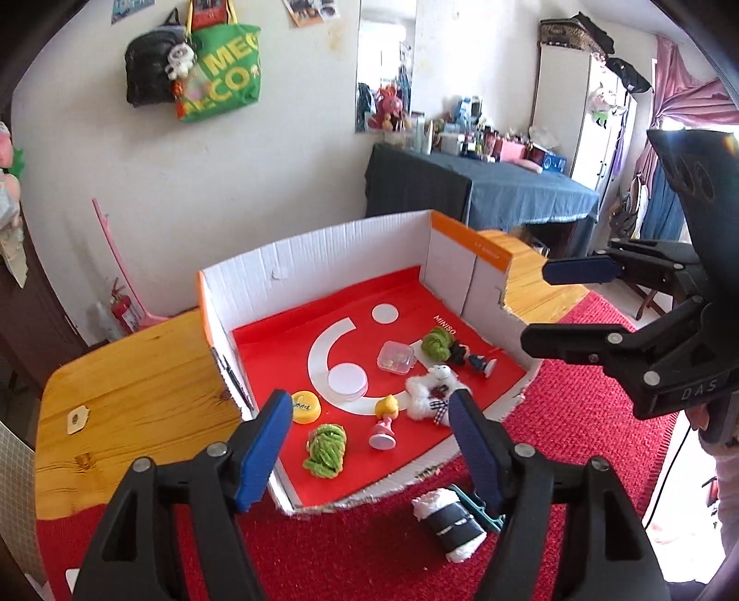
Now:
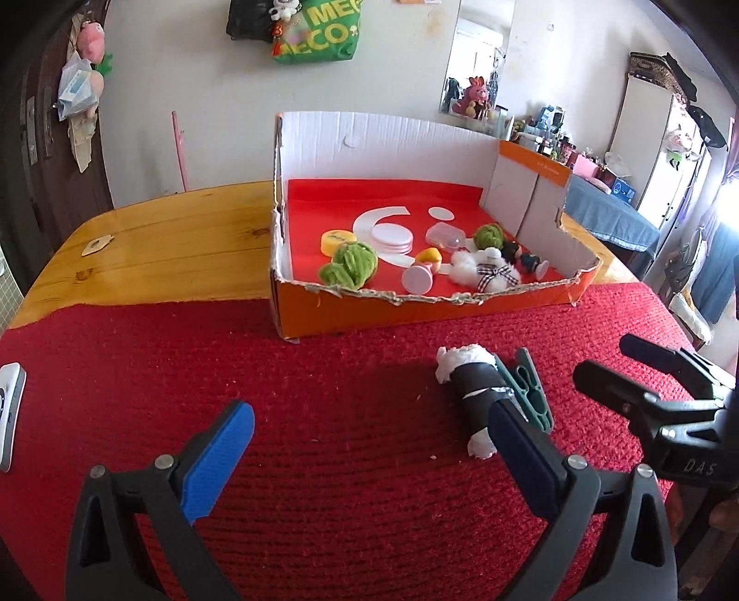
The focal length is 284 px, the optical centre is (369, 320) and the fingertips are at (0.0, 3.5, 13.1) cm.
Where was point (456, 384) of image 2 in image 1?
[430, 525]
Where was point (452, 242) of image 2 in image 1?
[403, 363]
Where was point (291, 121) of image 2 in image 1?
[213, 276]
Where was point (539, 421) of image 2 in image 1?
[494, 524]
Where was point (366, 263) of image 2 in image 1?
[339, 451]
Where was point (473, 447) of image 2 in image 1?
[450, 557]
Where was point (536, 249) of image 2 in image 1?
[483, 330]
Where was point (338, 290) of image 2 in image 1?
[332, 508]
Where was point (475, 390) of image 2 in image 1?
[444, 528]
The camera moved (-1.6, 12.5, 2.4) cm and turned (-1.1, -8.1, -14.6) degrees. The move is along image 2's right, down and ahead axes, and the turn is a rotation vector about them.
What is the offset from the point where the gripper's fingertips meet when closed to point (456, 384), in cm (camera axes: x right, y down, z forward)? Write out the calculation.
Same point in image 1: (430, 525)
Lens distortion: too large to triangulate
Estimated depth ≈ 14.0 cm
Right of the camera ≈ 4.5 cm
Down from the camera ≈ 3.3 cm
Offset = (right, down, depth) − fingertips = (4.5, 3.3, 14.0) − (0.0, 3.5, 13.1) = (4.5, -0.2, 0.9) cm
Between the fingers? maybe
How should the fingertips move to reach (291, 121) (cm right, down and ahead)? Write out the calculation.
Same point in image 1: (213, 276)
Lens distortion: too large to triangulate
Estimated depth ≈ 22.9 cm
Right of the camera ≈ -8.0 cm
Down from the camera ≈ -20.3 cm
Offset = (right, down, depth) − fingertips = (-8.0, -20.3, 22.9) − (0.0, 3.5, 13.1) = (-8.0, -23.8, 9.8) cm
Between the fingers? no
